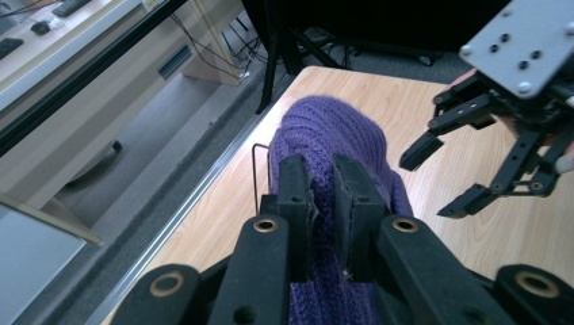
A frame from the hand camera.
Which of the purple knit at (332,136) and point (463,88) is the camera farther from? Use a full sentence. Between point (463,88) and the purple knit at (332,136), the one that lies farther from the camera is point (463,88).
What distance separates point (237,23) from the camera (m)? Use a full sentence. Along the camera's viewing axis, point (237,23) is 2.186m out.
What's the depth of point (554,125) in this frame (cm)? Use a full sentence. Point (554,125) lies at roughly 19.4cm from the camera.
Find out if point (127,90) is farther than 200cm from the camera no
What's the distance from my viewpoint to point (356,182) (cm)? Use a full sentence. The depth of point (356,182) is 8.7cm.
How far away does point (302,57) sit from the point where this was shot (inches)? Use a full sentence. The depth of point (302,57) is 70.0in.
